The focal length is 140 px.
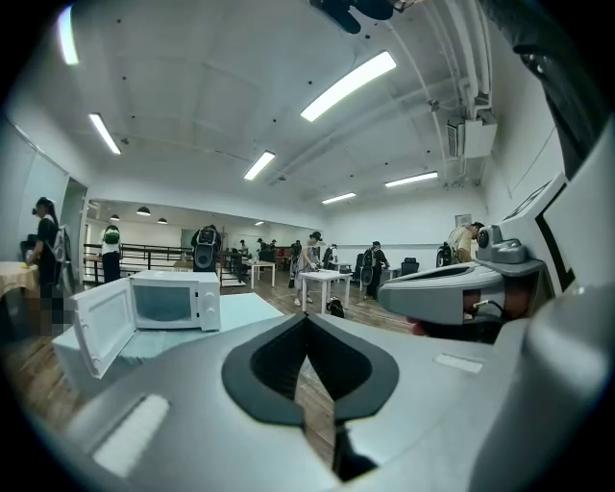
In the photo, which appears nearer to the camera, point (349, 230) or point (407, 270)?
point (407, 270)

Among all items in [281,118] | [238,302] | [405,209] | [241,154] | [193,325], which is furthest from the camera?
[405,209]

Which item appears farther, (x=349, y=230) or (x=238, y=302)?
(x=349, y=230)

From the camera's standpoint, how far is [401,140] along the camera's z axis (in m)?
2.323

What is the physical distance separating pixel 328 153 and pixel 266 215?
275.3 cm

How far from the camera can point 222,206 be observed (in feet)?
12.532

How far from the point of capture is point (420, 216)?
12.337 ft

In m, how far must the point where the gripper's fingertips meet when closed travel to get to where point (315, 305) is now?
3.182

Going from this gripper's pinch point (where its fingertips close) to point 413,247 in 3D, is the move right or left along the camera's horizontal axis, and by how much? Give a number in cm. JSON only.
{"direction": "right", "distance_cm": 336.3}

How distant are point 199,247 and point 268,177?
10.321ft

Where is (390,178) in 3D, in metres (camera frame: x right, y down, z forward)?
(2.452, -1.885, 3.671)

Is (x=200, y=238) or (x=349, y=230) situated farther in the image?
(x=349, y=230)

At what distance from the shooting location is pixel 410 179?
271.2 cm

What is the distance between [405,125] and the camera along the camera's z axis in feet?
6.385

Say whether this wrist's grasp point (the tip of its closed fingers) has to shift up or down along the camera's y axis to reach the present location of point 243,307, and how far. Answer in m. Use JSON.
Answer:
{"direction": "down", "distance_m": 0.417}

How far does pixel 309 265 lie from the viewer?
300.5 centimetres

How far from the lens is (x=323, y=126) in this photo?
2389 mm

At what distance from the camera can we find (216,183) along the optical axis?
3.669 meters

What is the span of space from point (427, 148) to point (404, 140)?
1.992 feet

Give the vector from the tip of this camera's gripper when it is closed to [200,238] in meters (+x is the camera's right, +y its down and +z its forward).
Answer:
(-1.942, -0.127, 2.192)

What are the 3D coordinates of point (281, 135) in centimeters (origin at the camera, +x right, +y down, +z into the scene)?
(-55.1, -233.3, 271.5)

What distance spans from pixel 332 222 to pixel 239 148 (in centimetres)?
448.4

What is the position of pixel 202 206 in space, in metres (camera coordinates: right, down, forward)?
(-2.879, -1.018, 3.447)

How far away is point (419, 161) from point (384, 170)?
925 millimetres

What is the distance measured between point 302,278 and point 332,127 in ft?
10.054

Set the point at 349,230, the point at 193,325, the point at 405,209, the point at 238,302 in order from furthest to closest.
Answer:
the point at 349,230, the point at 405,209, the point at 238,302, the point at 193,325

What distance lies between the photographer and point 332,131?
8.126 ft
